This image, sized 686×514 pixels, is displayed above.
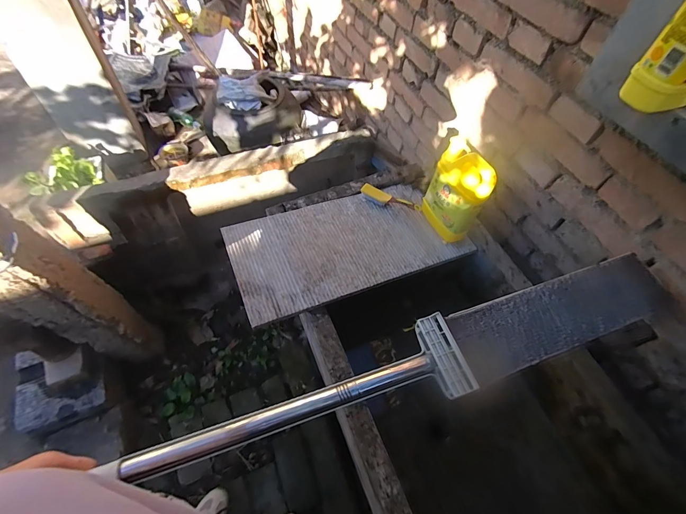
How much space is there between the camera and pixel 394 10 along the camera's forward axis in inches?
42.29

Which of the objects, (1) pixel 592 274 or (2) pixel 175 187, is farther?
(2) pixel 175 187

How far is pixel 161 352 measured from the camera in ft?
4.437

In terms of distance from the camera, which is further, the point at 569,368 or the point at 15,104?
the point at 15,104

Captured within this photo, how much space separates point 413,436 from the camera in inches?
33.94

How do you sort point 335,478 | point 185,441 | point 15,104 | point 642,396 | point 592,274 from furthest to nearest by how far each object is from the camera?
point 15,104, point 335,478, point 642,396, point 592,274, point 185,441

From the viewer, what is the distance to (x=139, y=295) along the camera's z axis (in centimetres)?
127.3

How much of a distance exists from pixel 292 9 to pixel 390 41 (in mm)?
1002

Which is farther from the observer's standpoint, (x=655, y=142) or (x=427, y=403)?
(x=427, y=403)

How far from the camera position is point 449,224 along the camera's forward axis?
83.4 cm

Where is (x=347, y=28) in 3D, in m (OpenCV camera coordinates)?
(0.018, -0.908, 1.350)

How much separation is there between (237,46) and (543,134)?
1.966 meters

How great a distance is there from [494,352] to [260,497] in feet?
3.337

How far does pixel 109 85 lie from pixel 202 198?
67.0 cm

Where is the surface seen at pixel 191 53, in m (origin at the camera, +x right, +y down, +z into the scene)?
(-0.873, -1.172, 1.954)

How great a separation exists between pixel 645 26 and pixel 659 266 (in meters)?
0.412

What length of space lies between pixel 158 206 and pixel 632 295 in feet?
4.289

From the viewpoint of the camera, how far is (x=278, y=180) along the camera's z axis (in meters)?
1.326

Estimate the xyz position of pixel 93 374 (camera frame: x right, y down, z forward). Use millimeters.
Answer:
(-846, 400, 1153)

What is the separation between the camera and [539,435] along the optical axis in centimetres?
78.8

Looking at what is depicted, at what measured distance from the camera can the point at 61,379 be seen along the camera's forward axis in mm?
1066

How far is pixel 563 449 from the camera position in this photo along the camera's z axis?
750 millimetres

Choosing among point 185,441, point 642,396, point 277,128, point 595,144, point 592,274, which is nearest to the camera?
point 185,441
